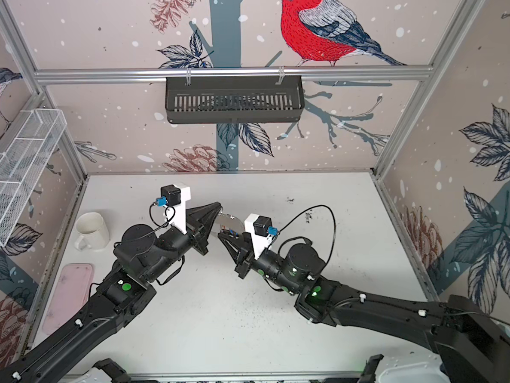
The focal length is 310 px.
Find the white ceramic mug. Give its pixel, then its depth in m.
(91, 227), 1.012 m
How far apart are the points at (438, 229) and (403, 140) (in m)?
0.361
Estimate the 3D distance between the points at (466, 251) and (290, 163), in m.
0.637
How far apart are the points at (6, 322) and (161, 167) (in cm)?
72.7
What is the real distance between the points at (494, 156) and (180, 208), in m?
0.752
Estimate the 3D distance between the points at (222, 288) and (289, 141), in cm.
60.8
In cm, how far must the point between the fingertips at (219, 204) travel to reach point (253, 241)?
10.5
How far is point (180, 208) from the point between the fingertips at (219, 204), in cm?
11.4
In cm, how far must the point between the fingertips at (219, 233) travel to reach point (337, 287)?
26.9
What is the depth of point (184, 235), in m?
0.600
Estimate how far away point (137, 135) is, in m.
1.166
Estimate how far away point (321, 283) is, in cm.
63.6
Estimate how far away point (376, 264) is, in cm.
97.0
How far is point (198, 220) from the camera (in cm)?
60.6
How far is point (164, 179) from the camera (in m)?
1.250
